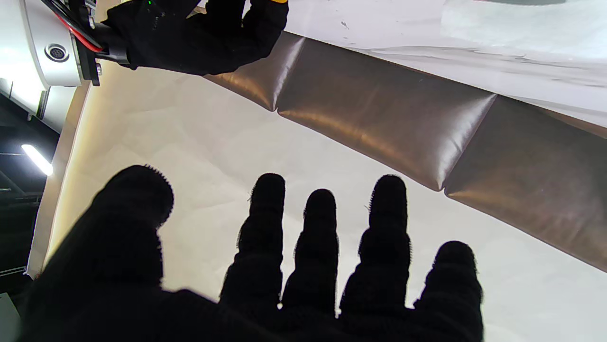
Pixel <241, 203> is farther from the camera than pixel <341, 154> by 3.3 inches.
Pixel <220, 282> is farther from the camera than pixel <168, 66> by 16.4 inches.
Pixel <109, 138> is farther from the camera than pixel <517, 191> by 15.0 inches.
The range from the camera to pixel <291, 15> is 19.1 inches.
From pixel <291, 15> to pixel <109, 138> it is 27.4 inches.
